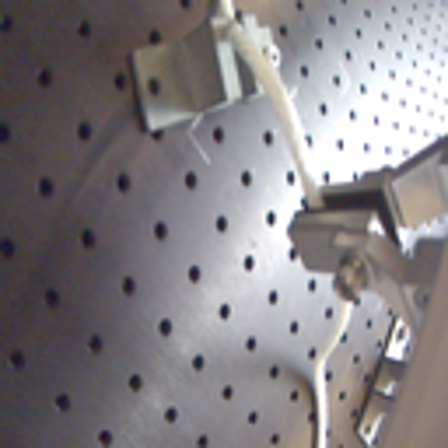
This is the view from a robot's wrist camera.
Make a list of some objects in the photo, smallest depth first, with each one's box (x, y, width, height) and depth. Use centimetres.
1. metal bracket: [130, 14, 143, 119], 16.8 cm
2. metal bracket: [357, 318, 53, 130], 27.3 cm

